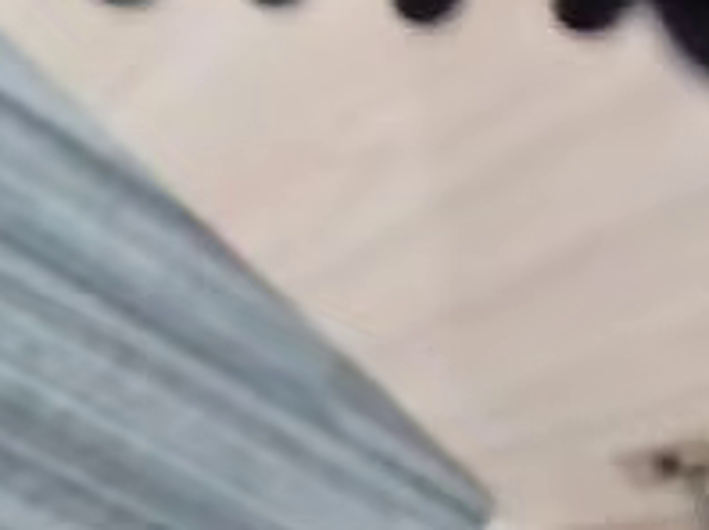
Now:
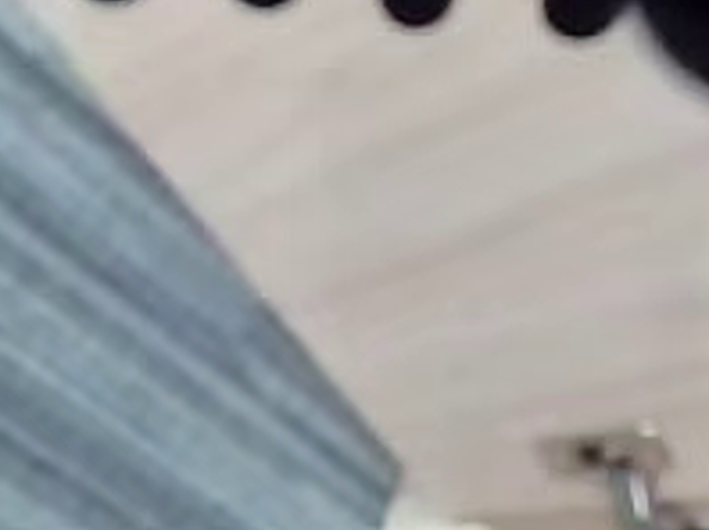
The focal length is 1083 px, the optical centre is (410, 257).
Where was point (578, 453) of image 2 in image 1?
[656, 464]
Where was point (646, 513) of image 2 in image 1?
out of view
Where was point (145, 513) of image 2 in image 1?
out of view
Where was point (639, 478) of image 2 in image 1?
out of view
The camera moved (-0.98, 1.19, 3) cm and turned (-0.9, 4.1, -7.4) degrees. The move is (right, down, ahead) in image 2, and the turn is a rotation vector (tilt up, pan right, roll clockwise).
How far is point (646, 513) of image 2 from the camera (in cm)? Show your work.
In image 1: out of view, so can't triangulate
Estimated depth ≈ 43.2 cm
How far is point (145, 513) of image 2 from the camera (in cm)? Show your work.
In image 1: out of view, so can't triangulate
Estimated depth ≈ 46.9 cm
